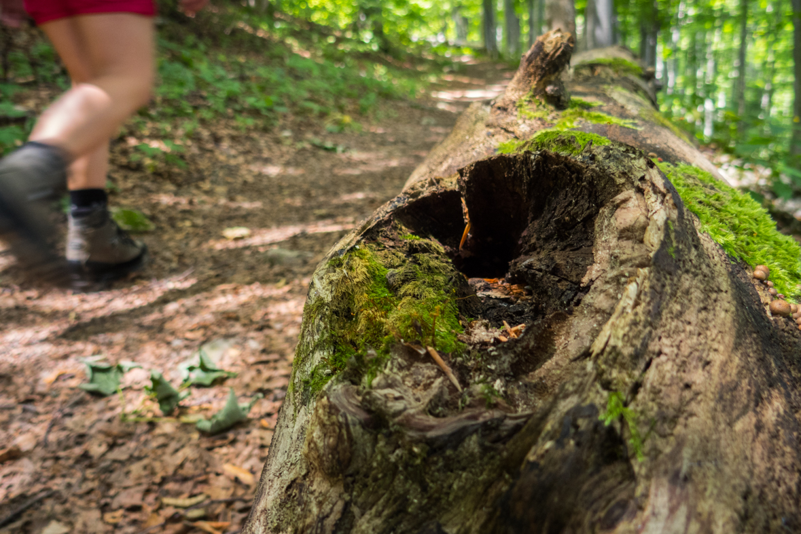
**How far off is the green leaf on ground seen at [227, 415] from whoever took this picture in meters?**
0.827 m.

**How far do you reckon point [393, 375] is from the green leaf on ground seen at [227, 415] in meters?**
0.469 m.

**Measure the hiking boot seen at [99, 248] to point [646, 452], straight line. Report lengths in meters.**
1.132 m.

**camera to the hiking boot seen at [99, 248] distance pls
Report lengths in meters.**
1.105 m.

**Compute the depth of point [656, 404] in camera coordinates. Report lengths in meters.**
0.425 m.

**From where this photo was taken, how far away is point [393, 375] in meters?**
0.479 m.

**Range to point [224, 351] in meters?**
1.012 m.

